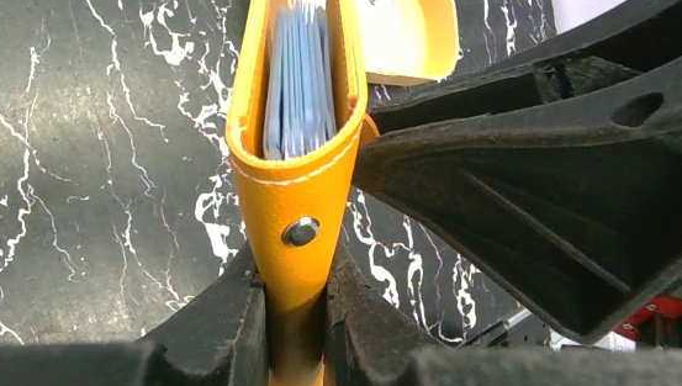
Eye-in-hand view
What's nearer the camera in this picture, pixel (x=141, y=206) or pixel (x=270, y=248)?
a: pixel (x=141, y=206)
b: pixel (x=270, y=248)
b
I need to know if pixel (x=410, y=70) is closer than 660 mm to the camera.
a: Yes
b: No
a
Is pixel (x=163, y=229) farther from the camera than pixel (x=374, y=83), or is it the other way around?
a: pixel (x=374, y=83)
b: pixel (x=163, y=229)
a
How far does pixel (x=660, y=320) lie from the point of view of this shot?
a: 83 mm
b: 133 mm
b
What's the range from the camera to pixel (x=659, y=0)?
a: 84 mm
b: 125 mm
b
